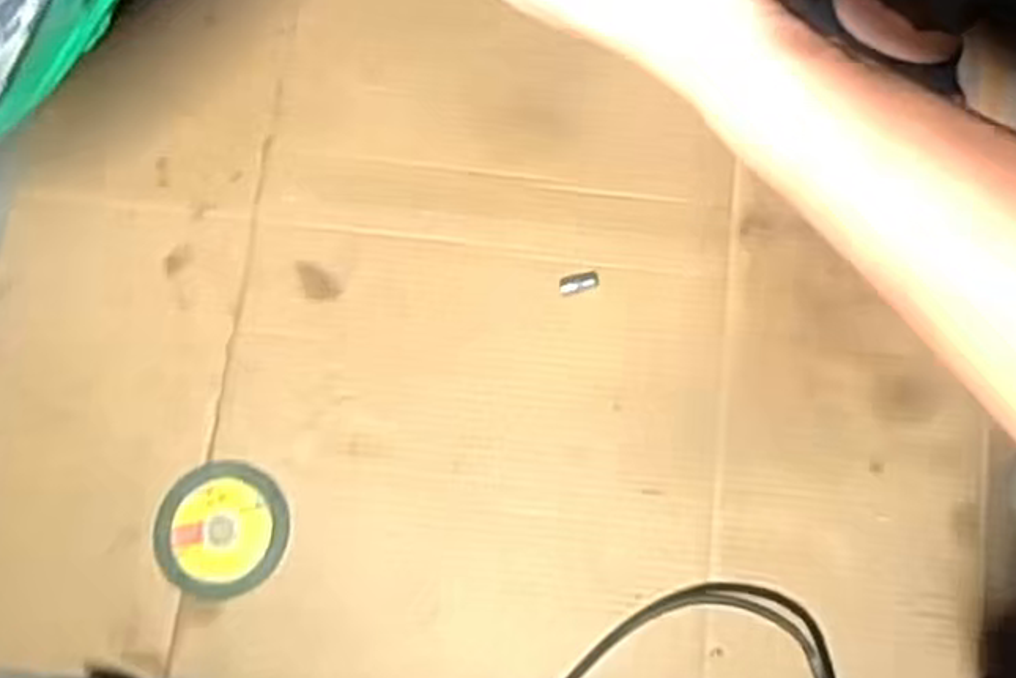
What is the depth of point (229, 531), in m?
0.703
